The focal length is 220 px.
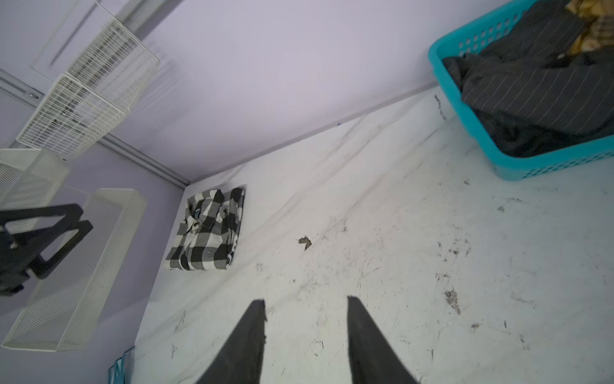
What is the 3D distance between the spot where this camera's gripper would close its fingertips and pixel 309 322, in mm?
327

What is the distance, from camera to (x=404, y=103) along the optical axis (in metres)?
0.479

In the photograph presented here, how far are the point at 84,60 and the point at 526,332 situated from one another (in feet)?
2.731

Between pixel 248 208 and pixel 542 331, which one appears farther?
pixel 248 208

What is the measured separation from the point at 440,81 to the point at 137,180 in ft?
2.763

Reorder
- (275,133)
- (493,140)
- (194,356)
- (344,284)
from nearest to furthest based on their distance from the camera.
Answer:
(493,140) < (344,284) < (194,356) < (275,133)

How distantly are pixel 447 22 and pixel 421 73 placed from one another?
0.092 meters

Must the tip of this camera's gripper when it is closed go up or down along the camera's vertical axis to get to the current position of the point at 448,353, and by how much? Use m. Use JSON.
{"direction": "down", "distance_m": 0.148}

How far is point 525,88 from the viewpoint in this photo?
272 mm

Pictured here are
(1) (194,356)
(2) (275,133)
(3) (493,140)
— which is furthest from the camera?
(2) (275,133)

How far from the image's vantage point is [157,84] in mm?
510

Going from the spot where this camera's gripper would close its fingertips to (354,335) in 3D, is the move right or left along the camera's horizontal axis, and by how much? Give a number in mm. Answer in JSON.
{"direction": "right", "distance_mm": 19}

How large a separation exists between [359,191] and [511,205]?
0.745ft

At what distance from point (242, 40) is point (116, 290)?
690mm

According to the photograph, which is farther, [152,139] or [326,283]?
[152,139]

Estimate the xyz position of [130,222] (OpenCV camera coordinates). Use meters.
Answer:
(-0.434, 0.084, 0.538)

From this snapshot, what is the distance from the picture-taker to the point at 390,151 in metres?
0.443

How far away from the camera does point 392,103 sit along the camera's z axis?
0.516 m

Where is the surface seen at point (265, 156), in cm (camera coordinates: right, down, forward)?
(-11.5, -8.6, 64.8)

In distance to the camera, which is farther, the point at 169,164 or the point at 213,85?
the point at 169,164

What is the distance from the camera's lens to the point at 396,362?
61mm

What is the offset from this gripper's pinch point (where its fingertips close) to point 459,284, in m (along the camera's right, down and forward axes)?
(0.217, 0.076, 0.204)

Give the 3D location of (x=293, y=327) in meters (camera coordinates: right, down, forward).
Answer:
(-0.019, 0.234, 0.383)

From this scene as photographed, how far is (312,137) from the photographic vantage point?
1.912 ft

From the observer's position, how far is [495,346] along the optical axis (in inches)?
10.13

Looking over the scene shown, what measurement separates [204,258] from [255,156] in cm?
31.8

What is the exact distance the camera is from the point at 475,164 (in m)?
0.355
